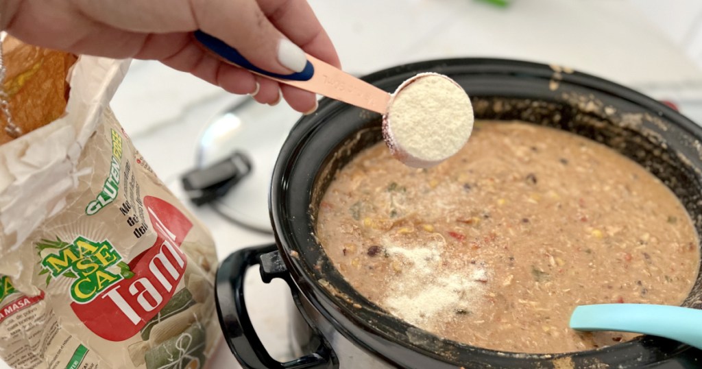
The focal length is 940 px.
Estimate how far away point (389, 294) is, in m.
0.483
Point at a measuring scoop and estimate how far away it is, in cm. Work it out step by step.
Position in the image: (377, 101)
Edges: (194, 33), (467, 138)
Size in pixels = √((467 − 194)² + (138 − 33)²) = 292 px
Physical size ≈ 15.2 cm
Distance from the camera = focal length × physical size ÷ size in pixels = 940 × 15.2 ÷ 292 = 48.9 cm
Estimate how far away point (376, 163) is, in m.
0.566
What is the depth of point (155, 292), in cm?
48.7
